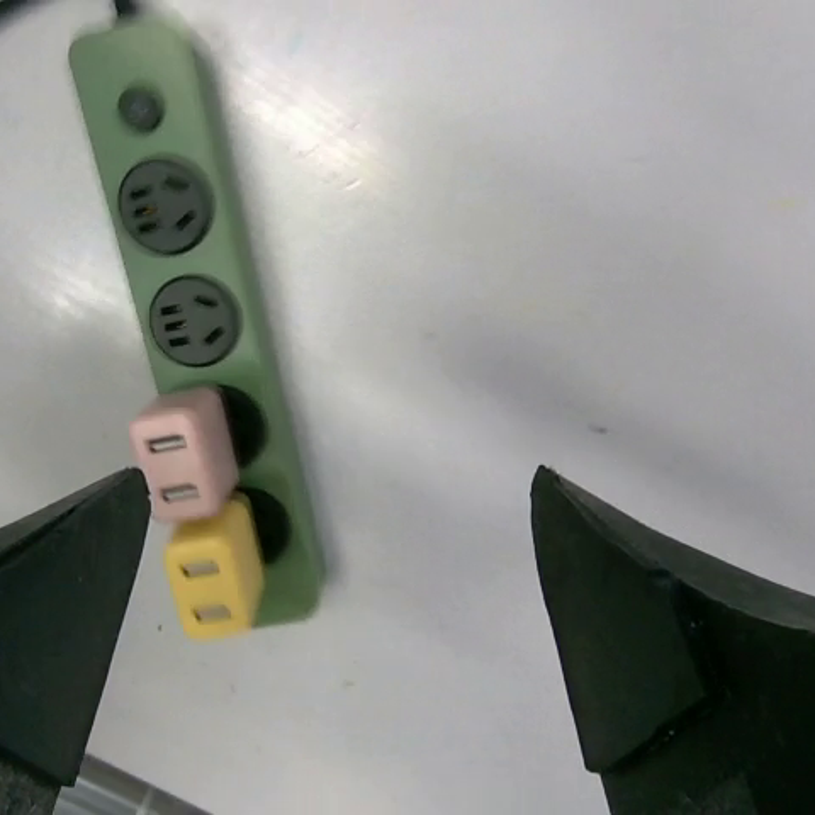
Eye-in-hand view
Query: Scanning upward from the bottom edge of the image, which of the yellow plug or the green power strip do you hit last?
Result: the green power strip
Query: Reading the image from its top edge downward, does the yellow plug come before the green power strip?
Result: no
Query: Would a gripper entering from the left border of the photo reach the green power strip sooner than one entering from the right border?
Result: yes
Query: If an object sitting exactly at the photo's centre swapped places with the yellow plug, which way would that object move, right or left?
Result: left
